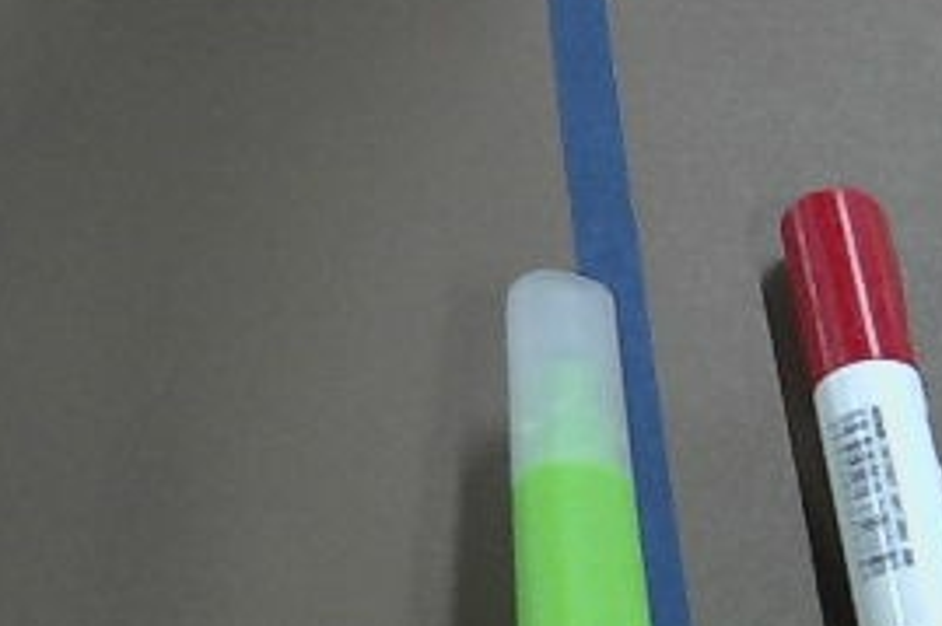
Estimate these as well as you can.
Q: Before I do anything, I need to know how wide the red cap is. Give it in millimeters. A rough figure will do.
A: 16 mm.
Q: Please report the distance between the lens and the red cap.
[1] 362 mm
[2] 150 mm
[3] 233 mm
A: 3
